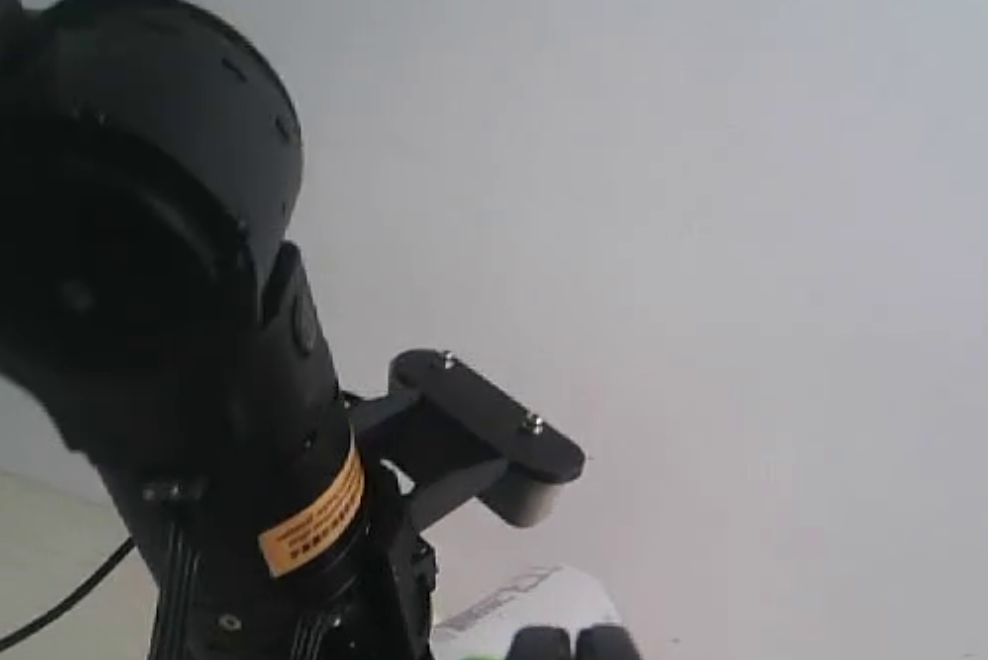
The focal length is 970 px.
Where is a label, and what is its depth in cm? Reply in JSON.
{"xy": [296, 542], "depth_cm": 25.6}
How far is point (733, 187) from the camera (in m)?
0.662
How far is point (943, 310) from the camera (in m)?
0.638
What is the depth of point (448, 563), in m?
0.799
